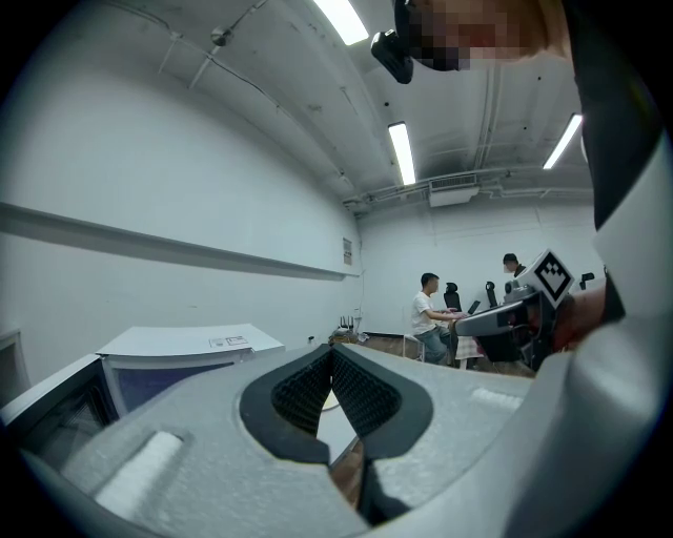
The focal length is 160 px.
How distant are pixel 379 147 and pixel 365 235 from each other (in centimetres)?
213.4

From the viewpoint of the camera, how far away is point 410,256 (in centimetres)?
340.3

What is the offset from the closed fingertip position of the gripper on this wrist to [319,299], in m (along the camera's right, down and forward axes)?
(-0.262, 0.488, 2.463)

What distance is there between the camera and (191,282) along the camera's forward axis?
41.64 inches

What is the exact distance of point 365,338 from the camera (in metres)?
3.385

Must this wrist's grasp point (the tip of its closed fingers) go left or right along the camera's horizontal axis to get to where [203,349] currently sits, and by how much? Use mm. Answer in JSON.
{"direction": "left", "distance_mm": 303}

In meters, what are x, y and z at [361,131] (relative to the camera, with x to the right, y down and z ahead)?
(0.391, -1.992, 1.903)

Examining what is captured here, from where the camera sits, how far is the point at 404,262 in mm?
3458

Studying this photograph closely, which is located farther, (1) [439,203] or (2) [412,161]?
(1) [439,203]

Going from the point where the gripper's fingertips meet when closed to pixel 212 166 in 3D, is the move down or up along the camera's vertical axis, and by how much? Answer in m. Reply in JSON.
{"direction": "up", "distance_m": 0.978}

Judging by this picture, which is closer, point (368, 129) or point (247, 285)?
point (247, 285)

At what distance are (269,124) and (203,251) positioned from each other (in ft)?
5.665

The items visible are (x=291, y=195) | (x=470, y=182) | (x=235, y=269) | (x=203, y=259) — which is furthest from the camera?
(x=470, y=182)

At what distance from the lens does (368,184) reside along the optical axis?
315.4 cm

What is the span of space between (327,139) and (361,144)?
0.542m

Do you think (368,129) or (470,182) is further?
(470,182)

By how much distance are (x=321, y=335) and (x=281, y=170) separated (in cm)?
257.3

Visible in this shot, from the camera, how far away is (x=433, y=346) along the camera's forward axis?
164.8 cm

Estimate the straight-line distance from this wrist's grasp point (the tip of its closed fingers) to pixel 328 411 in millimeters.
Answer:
507

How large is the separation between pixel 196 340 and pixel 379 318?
3.710 meters

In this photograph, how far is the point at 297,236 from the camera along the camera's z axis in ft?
6.771

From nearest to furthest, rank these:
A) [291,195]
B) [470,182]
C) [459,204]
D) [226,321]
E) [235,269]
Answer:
[226,321] → [235,269] → [291,195] → [470,182] → [459,204]

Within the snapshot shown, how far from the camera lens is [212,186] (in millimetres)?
1118

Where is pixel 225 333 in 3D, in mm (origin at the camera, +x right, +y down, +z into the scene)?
(-340, 208, 419)

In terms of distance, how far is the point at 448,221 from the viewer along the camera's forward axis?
10.057 feet

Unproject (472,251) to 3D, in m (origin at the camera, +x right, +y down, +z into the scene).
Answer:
(2.963, -0.334, 2.778)

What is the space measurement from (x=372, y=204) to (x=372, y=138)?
1.919m
